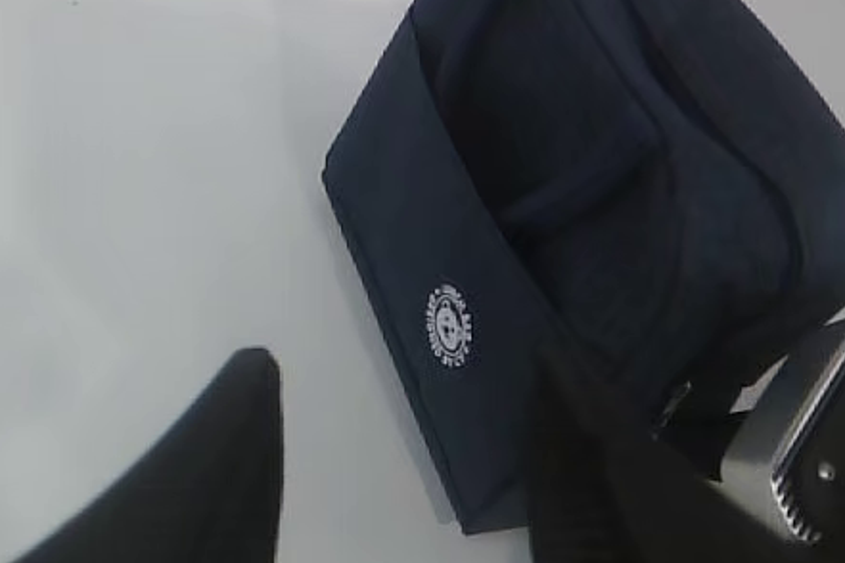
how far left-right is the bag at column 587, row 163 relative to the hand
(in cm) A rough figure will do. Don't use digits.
right: seven centimetres
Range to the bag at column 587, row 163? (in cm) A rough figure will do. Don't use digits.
thirty-four centimetres
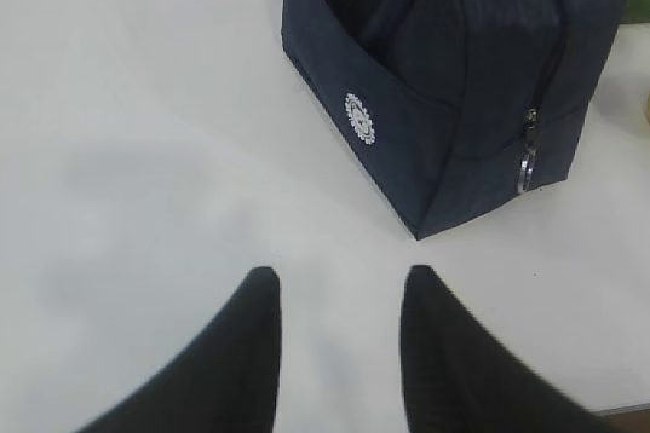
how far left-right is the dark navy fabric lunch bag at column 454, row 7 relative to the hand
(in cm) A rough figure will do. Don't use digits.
right: five centimetres
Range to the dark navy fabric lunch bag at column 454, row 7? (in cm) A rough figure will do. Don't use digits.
twenty-seven centimetres
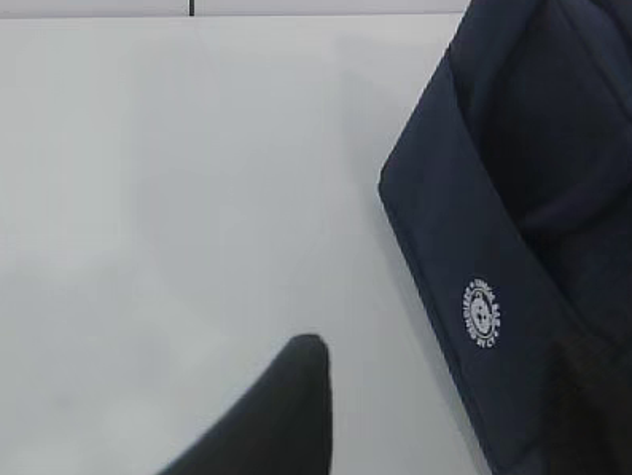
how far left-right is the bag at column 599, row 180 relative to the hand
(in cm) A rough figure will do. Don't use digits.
right: seven centimetres
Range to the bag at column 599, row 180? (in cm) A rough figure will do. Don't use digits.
thirty-three centimetres
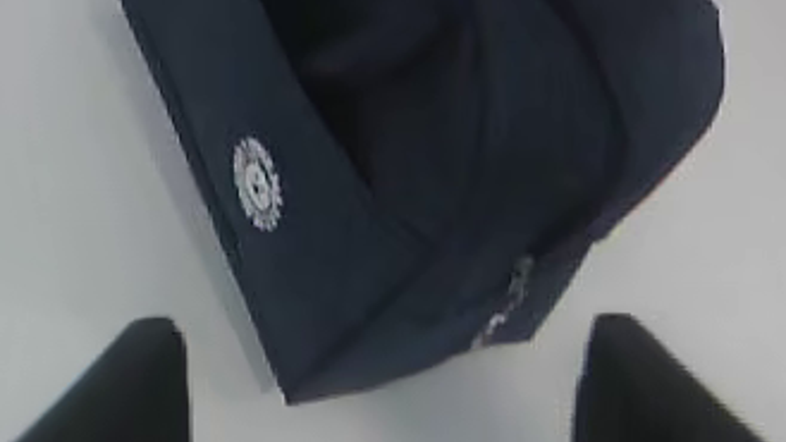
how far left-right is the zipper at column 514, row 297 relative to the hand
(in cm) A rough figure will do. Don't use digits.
right: five centimetres
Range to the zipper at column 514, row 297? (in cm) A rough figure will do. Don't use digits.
forty-three centimetres
